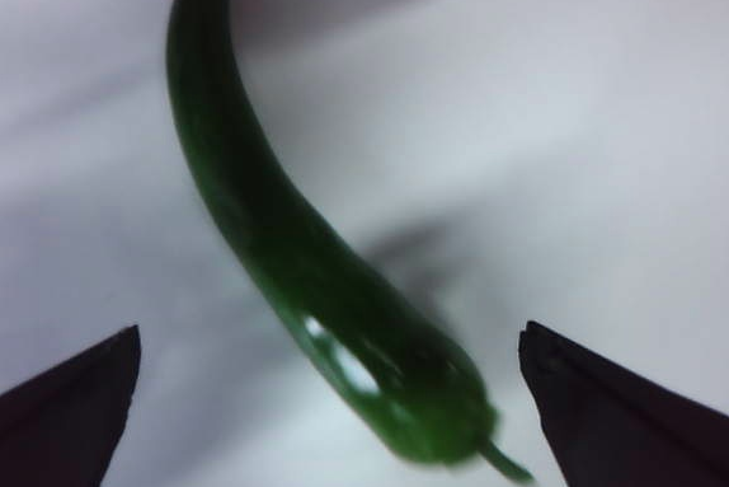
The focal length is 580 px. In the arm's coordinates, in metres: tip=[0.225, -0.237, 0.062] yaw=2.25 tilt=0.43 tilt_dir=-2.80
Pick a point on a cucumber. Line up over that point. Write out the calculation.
Cucumber: at (286, 226)
Where the gripper would land: (331, 342)
Gap right in the picture ~ -0.010 m
Gap up in the picture ~ 0.027 m
Picture right, in the arm's axes = (cos(yaw), sin(yaw)) = (cos(2.25), sin(2.25)) = (-0.628, 0.778)
Picture up, in the arm's axes = (-sin(yaw), cos(yaw)) = (-0.778, -0.628)
Move = gap right * picture right + gap up * picture up = -0.010 * (-0.628, 0.778) + 0.027 * (-0.778, -0.628) = (-0.015, -0.025) m
Goal = tip + move = (0.225, -0.237) + (-0.015, -0.025) = (0.210, -0.262) m
Distance to move = sqrt((-0.015)**2 + (-0.025)**2) = 0.029 m
Lined up already (within 0.02 m)? 0.029 >= 0.02, so no
